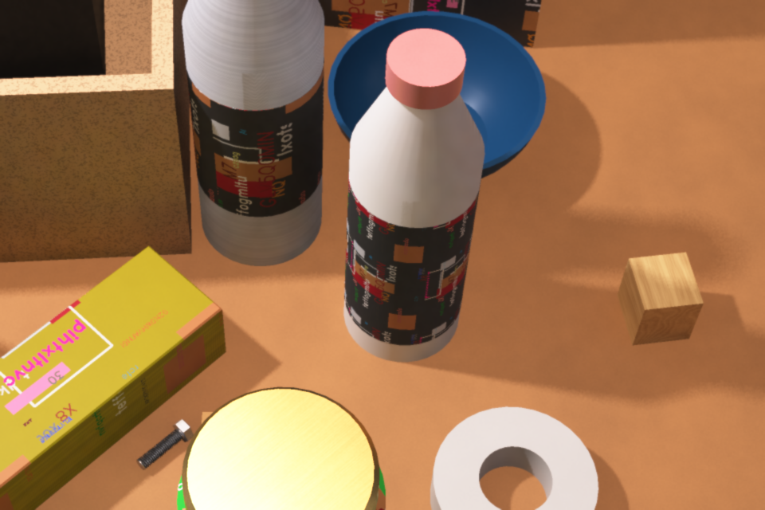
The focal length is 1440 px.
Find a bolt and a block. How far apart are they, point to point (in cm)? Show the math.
Bolt: at (166, 444), depth ≈ 63.8 cm
Block: at (659, 298), depth ≈ 66.5 cm
Difference in the image plane ≈ 23.2 cm
Depth difference = 66.5 − 63.8 = 2.7 cm
Distance = √(difference in the image plane² + depth difference²) = √(23.2² + 2.7²) = 23.4 cm
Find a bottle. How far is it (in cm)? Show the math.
Location: (412, 202)
Opposite edges: (348, 192), (477, 198)
Size in pixels = √((477 − 348)² + (198 − 192)²) = 129 px
Real size ≈ 5.4 cm
Distance = focal length × real size / size in pixels = 1440 × 5.4 / 129 = 60.3 cm
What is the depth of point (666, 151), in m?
0.757
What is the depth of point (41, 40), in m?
0.729
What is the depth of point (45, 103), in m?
0.609
